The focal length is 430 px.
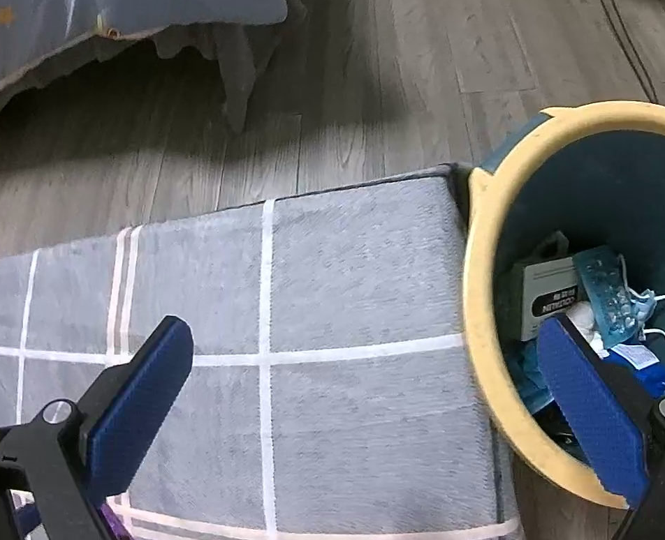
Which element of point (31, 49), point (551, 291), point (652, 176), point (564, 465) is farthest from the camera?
point (31, 49)

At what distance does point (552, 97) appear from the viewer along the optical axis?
0.536 metres

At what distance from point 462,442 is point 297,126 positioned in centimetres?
51.4

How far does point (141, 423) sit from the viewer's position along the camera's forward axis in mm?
85

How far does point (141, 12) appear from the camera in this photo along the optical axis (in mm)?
421

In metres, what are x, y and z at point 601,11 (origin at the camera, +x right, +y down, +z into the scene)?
(0.496, -0.461, 0.567)

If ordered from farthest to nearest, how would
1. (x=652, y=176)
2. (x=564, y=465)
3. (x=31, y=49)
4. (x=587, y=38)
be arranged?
(x=587, y=38) > (x=31, y=49) > (x=652, y=176) > (x=564, y=465)

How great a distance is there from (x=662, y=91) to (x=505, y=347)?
525 millimetres

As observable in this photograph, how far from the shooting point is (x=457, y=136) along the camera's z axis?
0.549 metres

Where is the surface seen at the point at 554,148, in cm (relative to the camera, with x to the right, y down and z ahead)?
(13.8, -7.3, 23.4)

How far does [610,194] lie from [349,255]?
22.6 cm

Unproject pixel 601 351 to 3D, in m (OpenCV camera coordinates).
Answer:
(0.242, 0.084, 0.333)

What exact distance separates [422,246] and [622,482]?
0.690ft

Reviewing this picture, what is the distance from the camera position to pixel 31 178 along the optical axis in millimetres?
732

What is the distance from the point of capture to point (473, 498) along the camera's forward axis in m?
0.209

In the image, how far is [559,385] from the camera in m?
0.095

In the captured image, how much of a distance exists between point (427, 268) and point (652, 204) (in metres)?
0.219

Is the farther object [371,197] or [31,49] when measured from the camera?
[31,49]

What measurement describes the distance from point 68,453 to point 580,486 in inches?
8.38

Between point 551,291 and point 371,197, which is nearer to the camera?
point 371,197

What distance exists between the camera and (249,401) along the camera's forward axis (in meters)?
0.262

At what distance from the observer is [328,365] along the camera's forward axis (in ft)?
0.843

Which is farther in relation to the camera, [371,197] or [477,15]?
[477,15]
